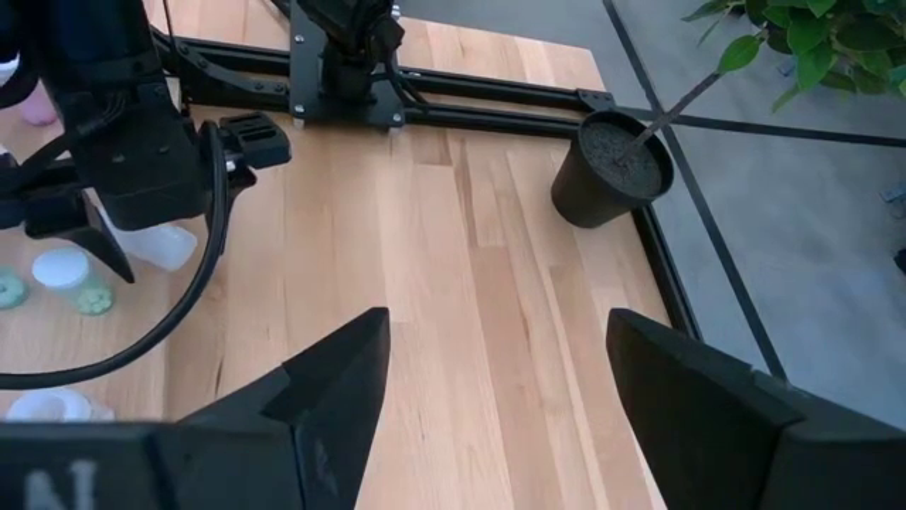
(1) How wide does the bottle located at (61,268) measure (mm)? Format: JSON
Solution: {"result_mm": 27}
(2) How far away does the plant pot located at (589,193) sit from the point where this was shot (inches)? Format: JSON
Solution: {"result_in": 20.0}
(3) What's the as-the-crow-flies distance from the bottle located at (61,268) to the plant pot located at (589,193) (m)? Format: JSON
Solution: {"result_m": 0.463}
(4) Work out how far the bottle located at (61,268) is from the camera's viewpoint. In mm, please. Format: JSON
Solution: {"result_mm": 275}
